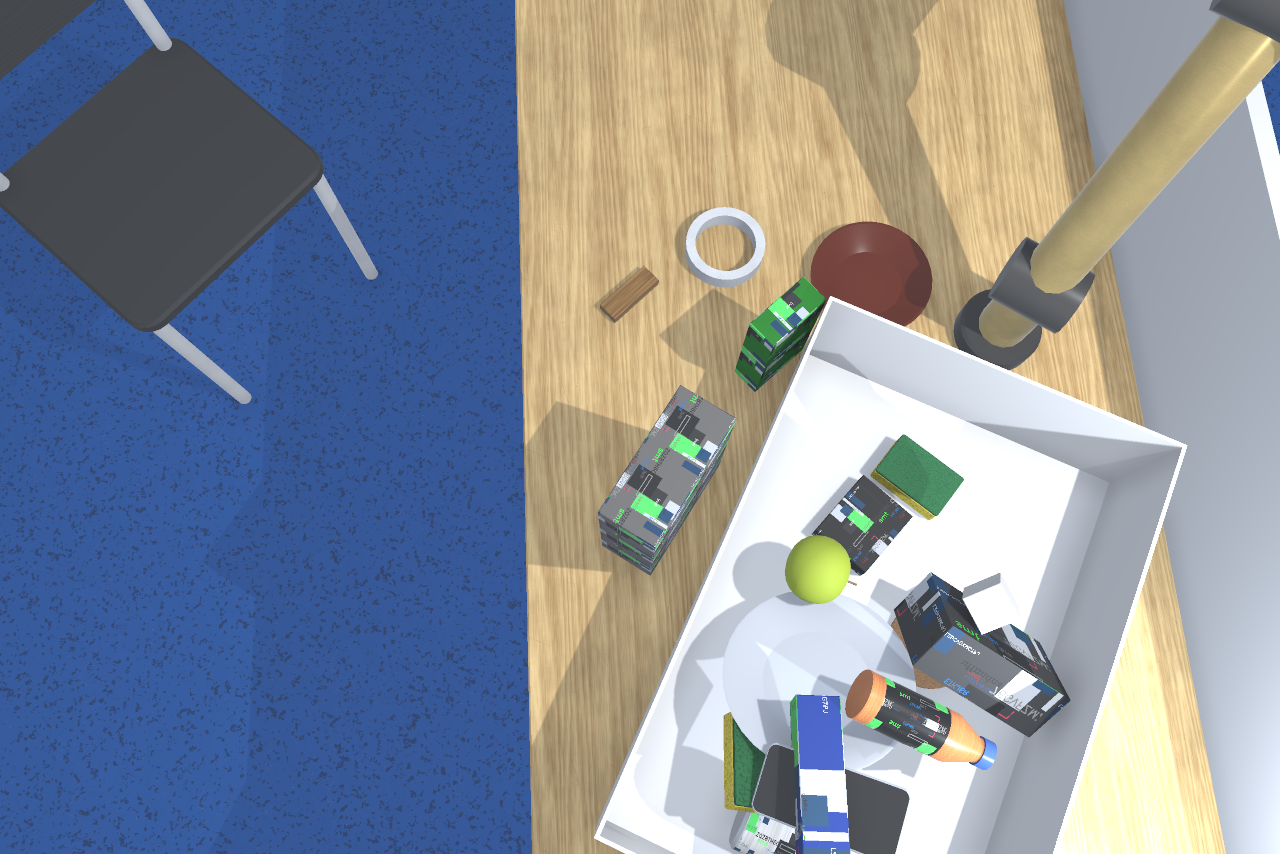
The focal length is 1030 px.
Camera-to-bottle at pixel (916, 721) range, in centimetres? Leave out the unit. 99.8
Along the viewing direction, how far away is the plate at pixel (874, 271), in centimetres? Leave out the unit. 129.6
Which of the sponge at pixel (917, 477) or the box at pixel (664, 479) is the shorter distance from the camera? box
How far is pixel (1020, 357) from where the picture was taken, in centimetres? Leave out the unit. 123.4
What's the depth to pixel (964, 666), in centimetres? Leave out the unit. 103.8
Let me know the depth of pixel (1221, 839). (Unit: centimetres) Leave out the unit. 112.3
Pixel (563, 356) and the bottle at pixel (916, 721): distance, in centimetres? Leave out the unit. 58.5
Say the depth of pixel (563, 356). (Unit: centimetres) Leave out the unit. 126.4
